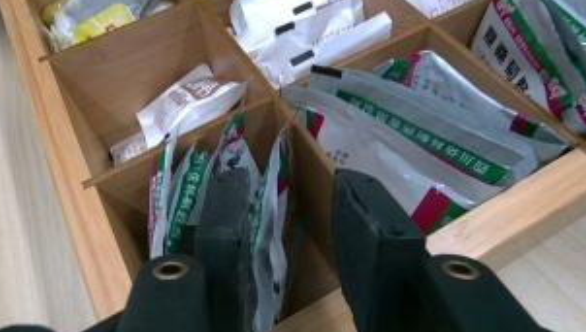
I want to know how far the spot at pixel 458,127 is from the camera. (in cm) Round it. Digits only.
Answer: 13
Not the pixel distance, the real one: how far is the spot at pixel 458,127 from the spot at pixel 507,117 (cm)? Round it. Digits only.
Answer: 2
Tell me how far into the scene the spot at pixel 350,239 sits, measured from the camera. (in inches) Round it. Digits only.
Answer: 3
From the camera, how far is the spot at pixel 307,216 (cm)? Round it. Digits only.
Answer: 17
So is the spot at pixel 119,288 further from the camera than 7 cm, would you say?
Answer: yes
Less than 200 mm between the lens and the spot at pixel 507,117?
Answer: yes
